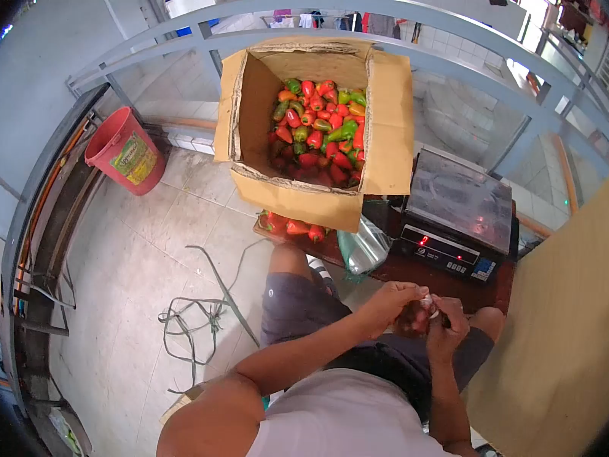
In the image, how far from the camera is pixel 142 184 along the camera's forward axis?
1425 mm

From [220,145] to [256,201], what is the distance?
17.2 centimetres

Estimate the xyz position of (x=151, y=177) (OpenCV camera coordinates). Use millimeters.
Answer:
(-1142, -362, 1440)

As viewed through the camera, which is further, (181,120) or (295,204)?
(181,120)

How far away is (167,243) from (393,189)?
1334 millimetres

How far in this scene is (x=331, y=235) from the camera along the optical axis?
2.149 feet

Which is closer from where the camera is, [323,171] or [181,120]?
[323,171]

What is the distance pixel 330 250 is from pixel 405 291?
31.9 cm

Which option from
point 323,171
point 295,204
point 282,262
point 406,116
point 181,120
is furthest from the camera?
point 181,120

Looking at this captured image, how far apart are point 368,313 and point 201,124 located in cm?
148.7

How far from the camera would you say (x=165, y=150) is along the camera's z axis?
66.21 inches

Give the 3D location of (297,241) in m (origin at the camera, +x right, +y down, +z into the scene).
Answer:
(-0.019, 0.036, 0.669)

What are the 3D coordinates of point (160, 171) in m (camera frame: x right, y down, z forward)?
(-1.085, -0.410, 1.478)

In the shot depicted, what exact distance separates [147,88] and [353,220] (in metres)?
3.263

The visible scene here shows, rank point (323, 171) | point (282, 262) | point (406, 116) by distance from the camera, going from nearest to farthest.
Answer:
point (406, 116), point (282, 262), point (323, 171)

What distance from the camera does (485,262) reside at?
51.2 centimetres

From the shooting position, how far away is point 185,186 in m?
1.429

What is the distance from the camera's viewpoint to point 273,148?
696 mm

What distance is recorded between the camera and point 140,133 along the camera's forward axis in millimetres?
1276

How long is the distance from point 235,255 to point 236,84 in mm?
866

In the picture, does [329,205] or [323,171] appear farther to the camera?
[323,171]

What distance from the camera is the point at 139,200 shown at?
4.966ft

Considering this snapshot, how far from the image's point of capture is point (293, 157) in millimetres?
649
